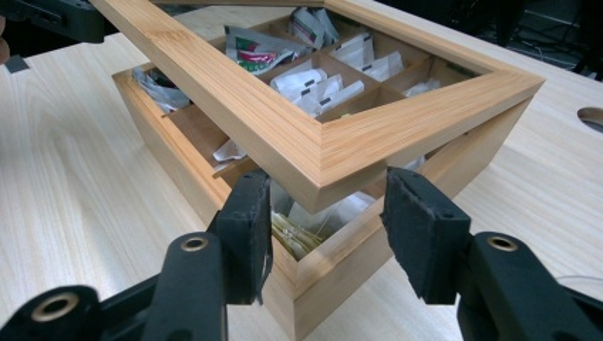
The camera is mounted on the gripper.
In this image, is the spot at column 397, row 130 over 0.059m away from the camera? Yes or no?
yes
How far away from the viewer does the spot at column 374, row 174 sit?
roughly 10.7cm
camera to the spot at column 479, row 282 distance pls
roughly 6.2cm
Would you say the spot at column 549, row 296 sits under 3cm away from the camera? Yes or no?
no
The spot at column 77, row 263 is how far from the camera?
roughly 21.4cm
